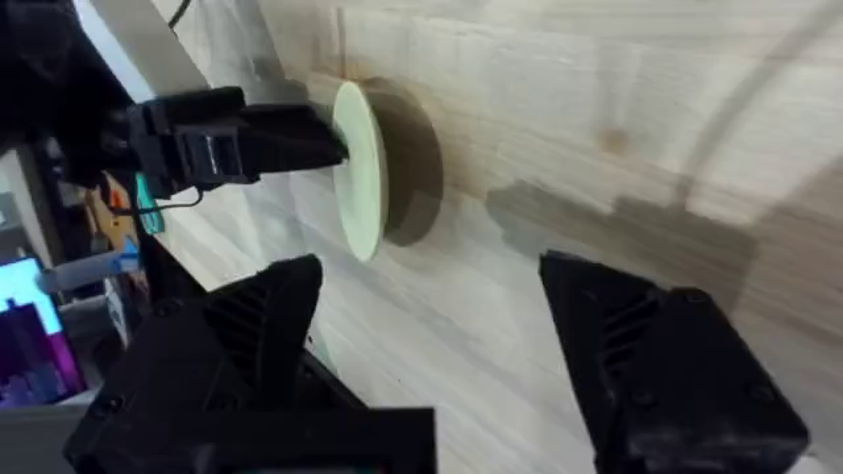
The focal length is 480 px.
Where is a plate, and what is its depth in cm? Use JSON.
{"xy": [358, 170], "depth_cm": 32.1}
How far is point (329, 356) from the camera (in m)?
0.473
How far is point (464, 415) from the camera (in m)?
0.339
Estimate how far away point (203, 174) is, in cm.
32.5
